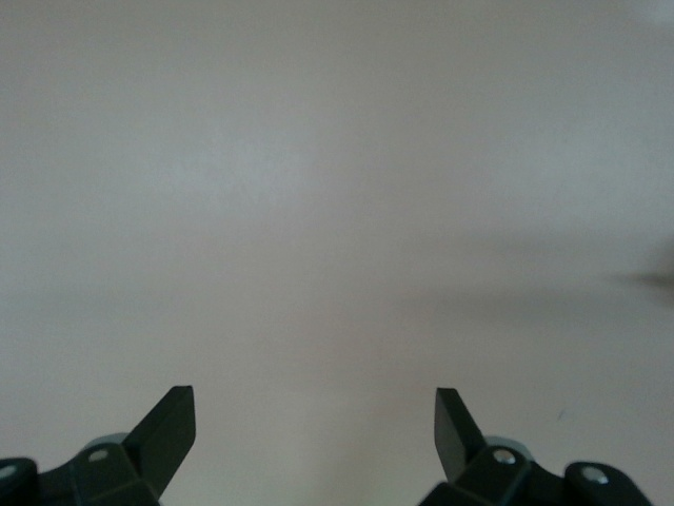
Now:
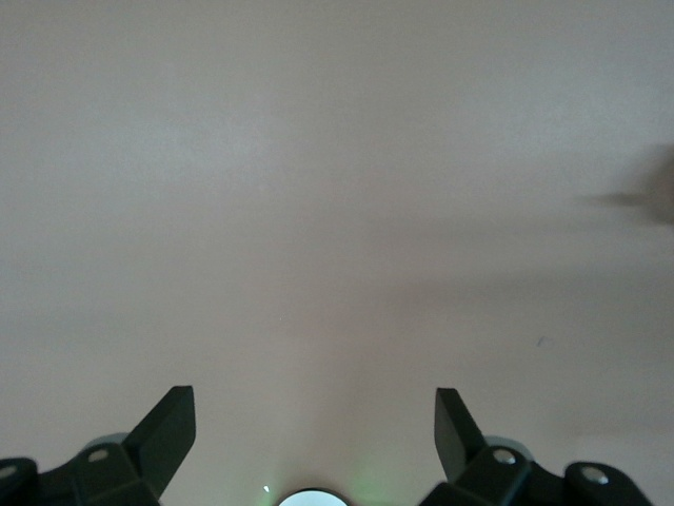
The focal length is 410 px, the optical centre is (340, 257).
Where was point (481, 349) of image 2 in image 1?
[499, 417]
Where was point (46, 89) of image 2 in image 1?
[105, 141]
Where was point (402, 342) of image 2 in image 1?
[420, 403]
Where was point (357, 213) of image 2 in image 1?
[383, 274]
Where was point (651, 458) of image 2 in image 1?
out of view
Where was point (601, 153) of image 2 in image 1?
[635, 232]
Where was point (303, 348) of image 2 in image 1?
[321, 400]
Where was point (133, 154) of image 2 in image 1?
[176, 204]
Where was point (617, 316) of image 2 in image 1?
[645, 398]
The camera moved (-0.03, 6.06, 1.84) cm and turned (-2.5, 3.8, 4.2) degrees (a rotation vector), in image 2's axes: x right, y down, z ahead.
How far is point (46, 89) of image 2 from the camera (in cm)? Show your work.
Same point in image 1: (105, 141)
Lens distortion: small
Without the rotation = (105, 141) rotated by (2.5, -3.8, -4.2) degrees = (55, 136)
Parallax in y = 136 - 89 = 47 px
Pixels from centre = 136 - 257 = -121 px
Depth = (focal length · move down - pixels from centre · move ahead) / parallax = (410 · 6.06 - (-121) · 1.84) / 47 = (2484.6 - (-222.64)) / 47 = 2707.24 / 47 = 57.6 cm
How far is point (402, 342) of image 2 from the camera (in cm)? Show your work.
Same point in image 1: (420, 403)
Lens distortion: small
Without the rotation = (420, 403) rotated by (2.5, -3.8, -4.2) degrees = (401, 377)
Parallax in y = 377 - 342 = 35 px
Pixels from centre = 377 - 257 = 120 px
Depth = (focal length · move down - pixels from centre · move ahead) / parallax = (410 · 6.06 - 120 · 1.84) / 35 = (2484.6 - 220.8) / 35 = 2263.8 / 35 = 64.7 cm
